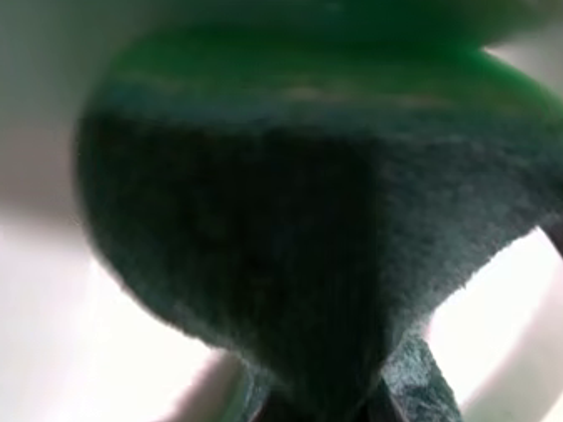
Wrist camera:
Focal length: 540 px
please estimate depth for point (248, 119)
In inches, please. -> 3.0 inches
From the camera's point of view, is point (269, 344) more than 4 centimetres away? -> yes
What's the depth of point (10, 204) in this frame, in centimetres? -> 8.7 centimetres
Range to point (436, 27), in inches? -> 3.2 inches
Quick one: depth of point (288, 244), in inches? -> 3.1 inches
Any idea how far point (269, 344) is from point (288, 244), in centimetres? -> 1.6 centimetres
